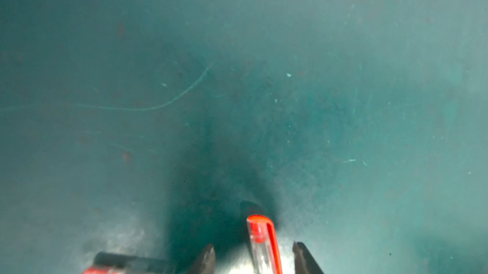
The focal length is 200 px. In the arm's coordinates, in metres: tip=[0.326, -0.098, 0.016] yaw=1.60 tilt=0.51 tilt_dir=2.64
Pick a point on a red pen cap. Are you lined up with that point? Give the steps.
Red pen cap: pixel (265, 249)
Where the gripper would land: (251, 252)
Error right in the picture ≈ 0.007 m
Error up in the picture ≈ 0.001 m
Picture right, in the arm's axes = (cos(yaw), sin(yaw)) = (cos(1.60), sin(1.60)) = (-0.029, 1.000)
Picture up, in the arm's axes = (-sin(yaw), cos(yaw)) = (-1.000, -0.029)
Move = error right * picture right + error up * picture up = 0.007 * (-0.029, 1.000) + 0.001 * (-1.000, -0.029) = (-0.001, 0.007) m
New position = tip + move = (0.326, -0.098) + (-0.001, 0.007) = (0.325, -0.091) m
Distance to move = sqrt((-0.001)^2 + 0.007^2) = 0.007 m
Lined up (within 0.02 m)? 0.007 < 0.02, so yes
